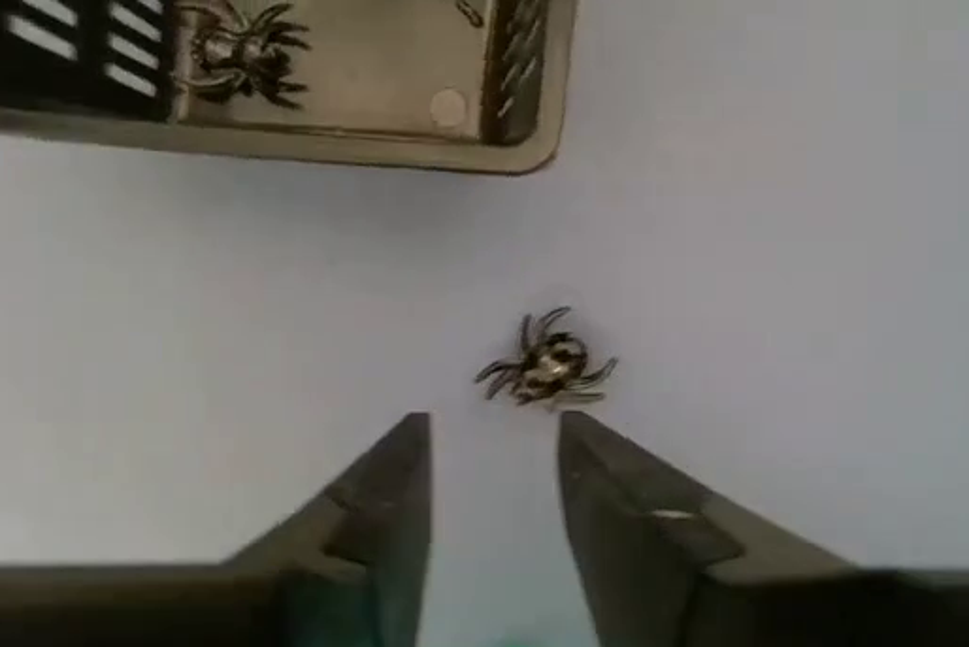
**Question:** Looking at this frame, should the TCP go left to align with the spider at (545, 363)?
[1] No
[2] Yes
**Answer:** [1]

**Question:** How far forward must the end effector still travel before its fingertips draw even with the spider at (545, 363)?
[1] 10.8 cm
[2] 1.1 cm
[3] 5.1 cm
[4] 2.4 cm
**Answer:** [3]

